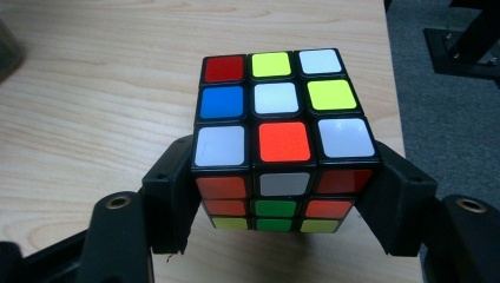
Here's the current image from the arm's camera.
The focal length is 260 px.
A gripper closing on the puzzle cube at (277, 142) needs an opening of about 0.053 m.
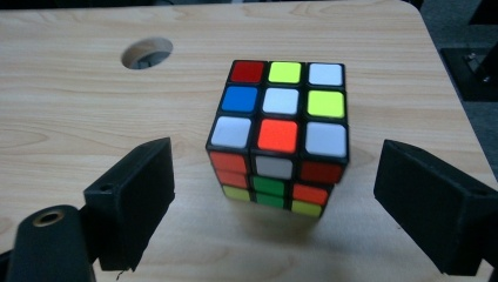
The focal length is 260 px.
A gripper closing on the scrambled puzzle cube at (278, 138) needs an opening of about 0.054 m.
